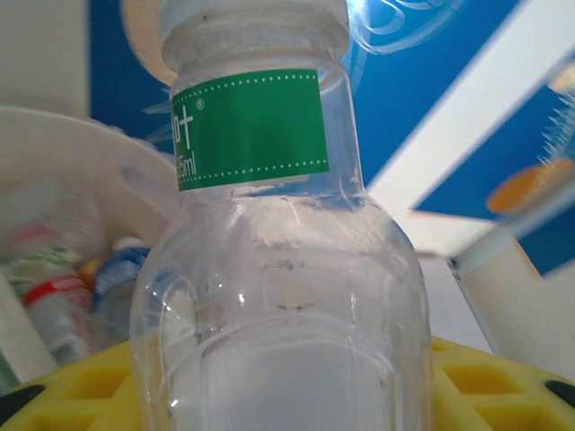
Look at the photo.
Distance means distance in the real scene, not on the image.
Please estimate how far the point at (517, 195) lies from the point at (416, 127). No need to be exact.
Approximately 36 cm
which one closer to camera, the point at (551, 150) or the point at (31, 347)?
The point at (31, 347)
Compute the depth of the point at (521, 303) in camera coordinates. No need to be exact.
Approximately 75 cm
